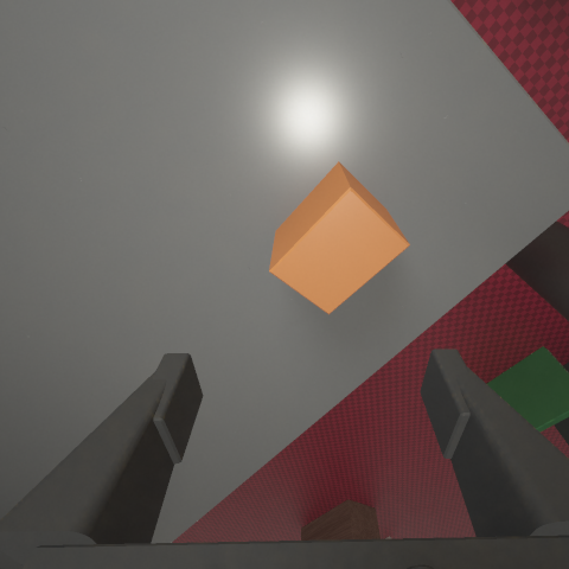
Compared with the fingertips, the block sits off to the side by 1.7 centimeters to the right.
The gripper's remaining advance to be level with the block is 11.8 centimeters.
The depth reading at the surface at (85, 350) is 34.6 centimeters.
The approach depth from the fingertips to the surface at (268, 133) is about 18.9 centimeters.
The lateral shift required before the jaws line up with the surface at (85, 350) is 24.6 centimeters to the left.
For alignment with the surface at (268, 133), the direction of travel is left.
